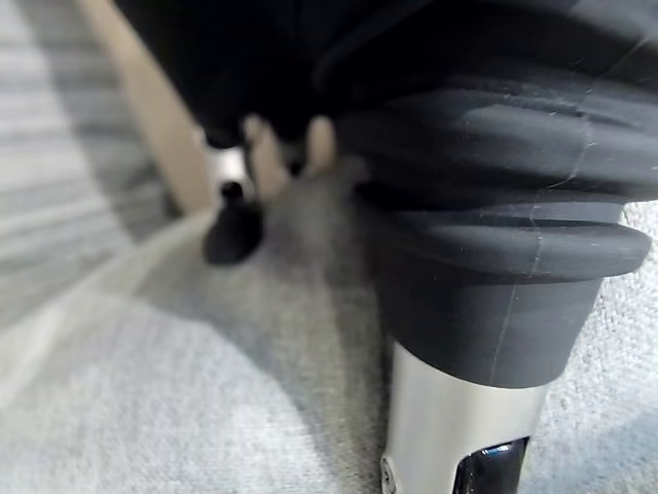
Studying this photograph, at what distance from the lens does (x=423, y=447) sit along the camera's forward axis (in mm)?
87

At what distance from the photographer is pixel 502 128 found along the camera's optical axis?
0.199 feet

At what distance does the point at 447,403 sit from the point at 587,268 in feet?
0.15

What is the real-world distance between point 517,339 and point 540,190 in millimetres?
34

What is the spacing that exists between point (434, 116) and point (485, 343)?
53mm

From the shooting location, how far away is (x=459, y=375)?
0.08m

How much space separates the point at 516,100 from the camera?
61mm

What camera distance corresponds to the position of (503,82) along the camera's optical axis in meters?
0.06

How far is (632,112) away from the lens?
0.06 metres

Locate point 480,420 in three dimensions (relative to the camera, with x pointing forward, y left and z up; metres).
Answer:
(0.081, -0.036, -0.039)

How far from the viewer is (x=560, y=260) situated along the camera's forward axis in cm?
6.5

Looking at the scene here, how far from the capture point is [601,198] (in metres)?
0.07

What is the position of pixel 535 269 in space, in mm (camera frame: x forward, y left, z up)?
(65, -40, -1)

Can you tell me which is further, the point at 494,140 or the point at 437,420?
the point at 437,420

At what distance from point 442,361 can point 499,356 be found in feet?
0.04

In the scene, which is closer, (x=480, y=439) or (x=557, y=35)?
(x=557, y=35)

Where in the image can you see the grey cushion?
[154, 411]

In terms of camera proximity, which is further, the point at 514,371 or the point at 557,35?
the point at 514,371
